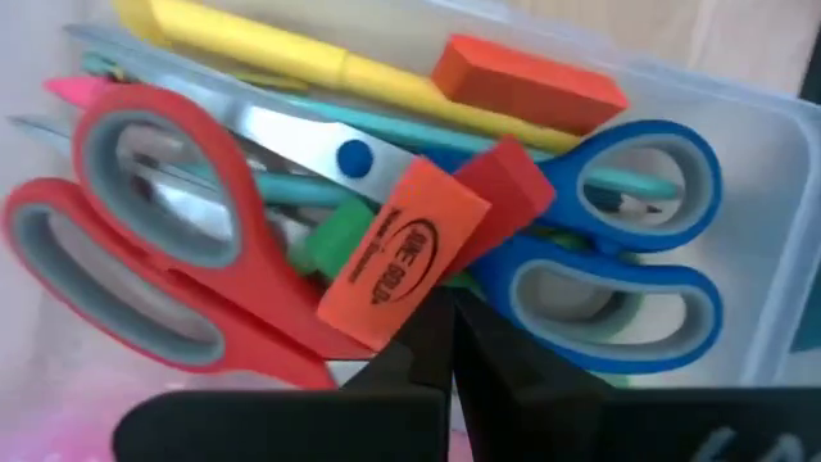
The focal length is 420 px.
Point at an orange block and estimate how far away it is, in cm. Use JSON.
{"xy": [494, 77], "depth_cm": 10.2}
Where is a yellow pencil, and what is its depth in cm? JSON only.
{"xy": [167, 21], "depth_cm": 10.6}
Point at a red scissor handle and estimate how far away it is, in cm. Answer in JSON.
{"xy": [246, 275], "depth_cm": 10.7}
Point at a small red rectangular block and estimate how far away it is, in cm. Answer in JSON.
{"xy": [503, 177], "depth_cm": 9.5}
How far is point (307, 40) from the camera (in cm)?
11.1
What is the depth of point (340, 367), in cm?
11.7
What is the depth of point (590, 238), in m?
0.122
